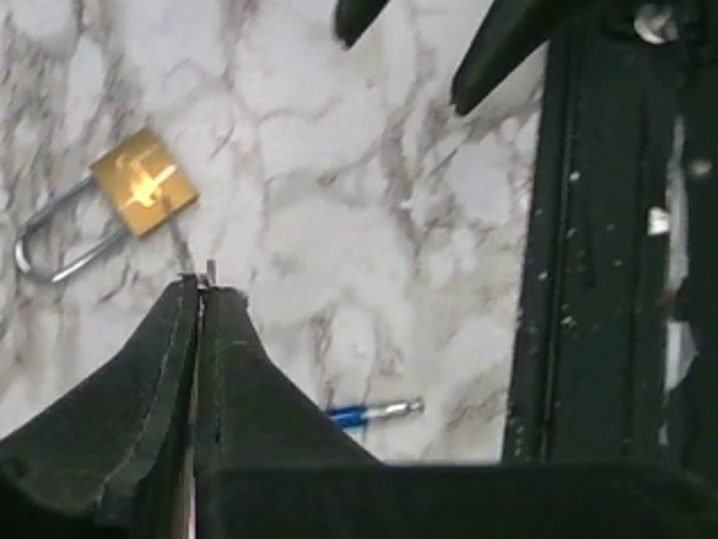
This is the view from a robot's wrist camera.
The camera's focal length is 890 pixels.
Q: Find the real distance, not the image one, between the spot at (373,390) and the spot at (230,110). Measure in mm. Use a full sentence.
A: The distance of the spot at (373,390) from the spot at (230,110) is about 195mm.
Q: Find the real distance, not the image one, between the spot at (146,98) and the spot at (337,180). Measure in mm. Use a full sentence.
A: The distance of the spot at (146,98) from the spot at (337,180) is about 135mm.
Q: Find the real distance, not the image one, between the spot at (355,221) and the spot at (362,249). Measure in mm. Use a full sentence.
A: The distance of the spot at (355,221) from the spot at (362,249) is about 18mm.
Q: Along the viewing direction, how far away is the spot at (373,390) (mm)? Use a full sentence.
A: The camera is separated from the spot at (373,390) by 530mm.
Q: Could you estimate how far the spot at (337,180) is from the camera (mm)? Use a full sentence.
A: Measured from the camera, the spot at (337,180) is 555mm away.
